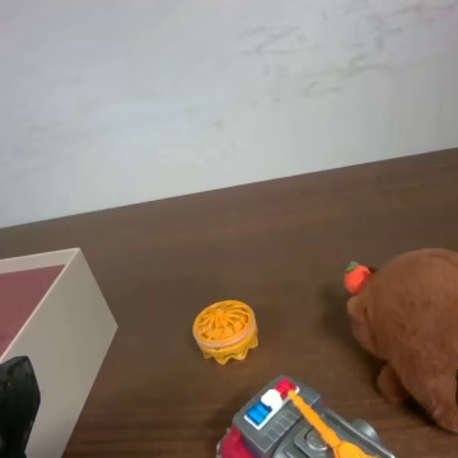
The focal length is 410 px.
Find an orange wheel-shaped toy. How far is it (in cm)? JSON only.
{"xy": [223, 327], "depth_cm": 32.6}
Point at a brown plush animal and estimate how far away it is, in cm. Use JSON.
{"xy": [448, 323], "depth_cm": 22.7}
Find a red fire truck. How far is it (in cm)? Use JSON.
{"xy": [303, 426], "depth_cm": 19.0}
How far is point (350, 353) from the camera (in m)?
0.31
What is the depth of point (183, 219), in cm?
57.3
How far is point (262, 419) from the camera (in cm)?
19.7
